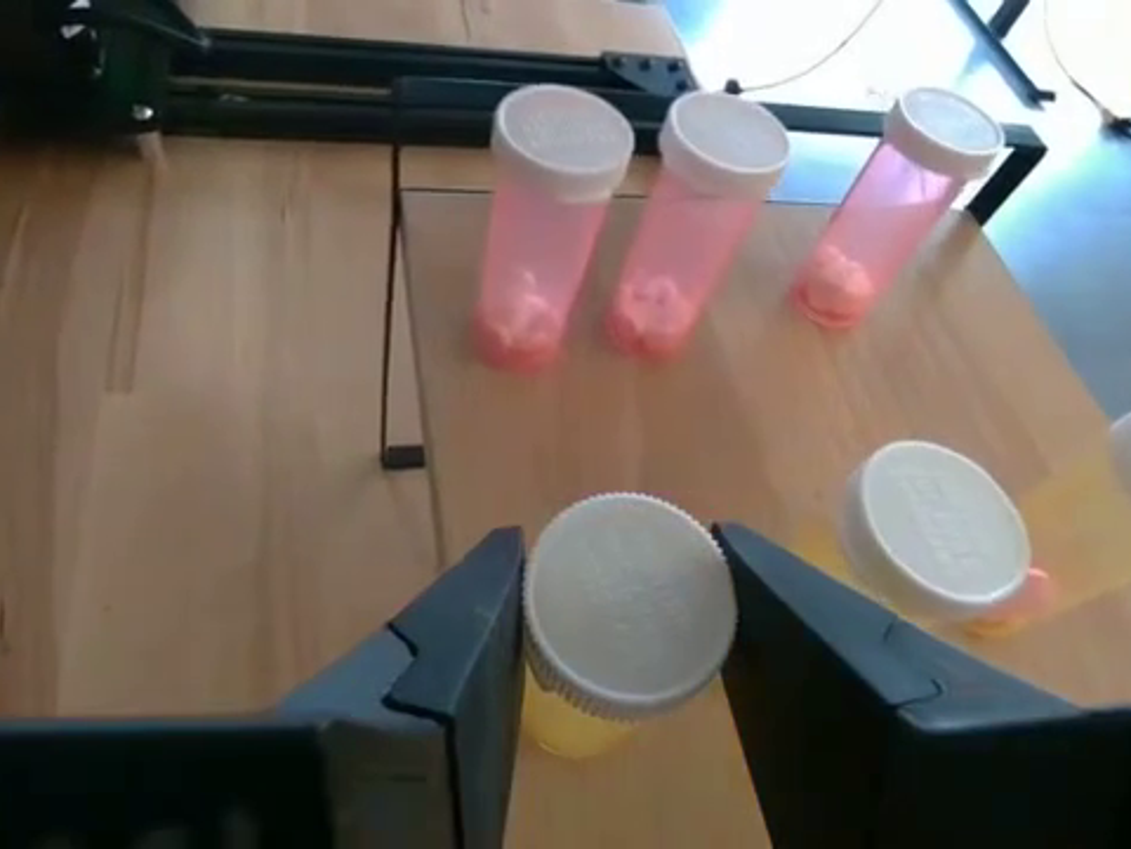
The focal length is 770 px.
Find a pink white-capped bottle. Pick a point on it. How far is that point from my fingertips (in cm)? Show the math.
Where the fingertips would meet: at (629, 557), depth ≈ 10.9 cm
Pink white-capped bottle: at (724, 145), depth ≈ 15.1 cm
Forward = object depth − fingertip depth = 15.1 − 10.9 = 4.2 cm
Right of the fingertips ≈ 2.3 cm
Down from the fingertips ≈ -7.4 cm
Distance = √(forward² + right² + down²) = √(4.2² + 2.3² + (-7.4)²) = 8.8 cm
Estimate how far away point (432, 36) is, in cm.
51.5
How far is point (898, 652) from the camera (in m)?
0.070
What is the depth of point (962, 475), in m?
0.114
